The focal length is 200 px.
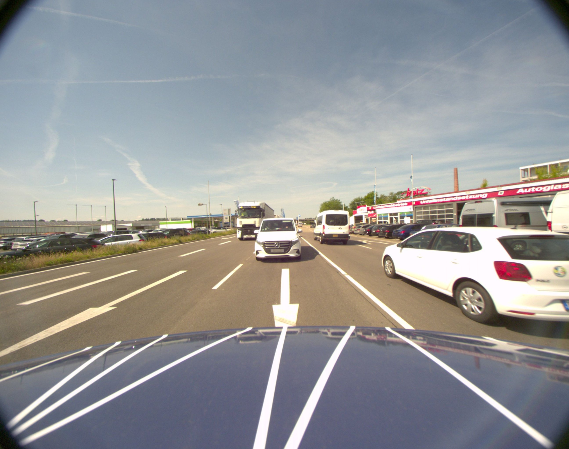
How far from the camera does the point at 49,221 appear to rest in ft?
217

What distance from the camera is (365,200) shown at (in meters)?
68.1

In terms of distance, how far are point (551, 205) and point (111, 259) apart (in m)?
20.4

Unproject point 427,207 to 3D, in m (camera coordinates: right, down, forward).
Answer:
(23.79, -3.21, 33.45)

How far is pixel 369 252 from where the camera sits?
1145cm

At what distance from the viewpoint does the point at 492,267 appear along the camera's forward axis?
2793 mm

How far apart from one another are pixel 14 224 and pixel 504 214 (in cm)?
10171

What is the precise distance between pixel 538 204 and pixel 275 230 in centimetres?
1207

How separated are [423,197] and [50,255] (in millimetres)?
45574

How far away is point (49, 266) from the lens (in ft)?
25.5

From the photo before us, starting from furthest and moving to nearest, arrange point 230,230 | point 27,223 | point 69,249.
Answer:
point 27,223
point 230,230
point 69,249

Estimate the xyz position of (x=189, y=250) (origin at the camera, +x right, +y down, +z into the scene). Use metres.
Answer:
(-6.37, 1.59, 13.27)

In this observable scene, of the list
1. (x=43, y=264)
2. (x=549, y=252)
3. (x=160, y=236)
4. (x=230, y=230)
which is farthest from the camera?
(x=230, y=230)

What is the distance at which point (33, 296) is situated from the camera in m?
5.08

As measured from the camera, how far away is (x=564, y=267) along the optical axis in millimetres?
2117

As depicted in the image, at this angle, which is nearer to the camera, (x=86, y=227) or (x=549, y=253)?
(x=549, y=253)

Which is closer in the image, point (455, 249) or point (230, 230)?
point (455, 249)

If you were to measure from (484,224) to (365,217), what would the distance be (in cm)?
4223

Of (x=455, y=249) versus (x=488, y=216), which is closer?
(x=455, y=249)

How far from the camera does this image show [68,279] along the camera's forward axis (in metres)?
6.68

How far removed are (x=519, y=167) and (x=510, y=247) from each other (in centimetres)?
11743

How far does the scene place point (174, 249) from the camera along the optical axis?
1414cm

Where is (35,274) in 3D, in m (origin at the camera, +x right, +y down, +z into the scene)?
(-8.91, 1.70, 7.11)
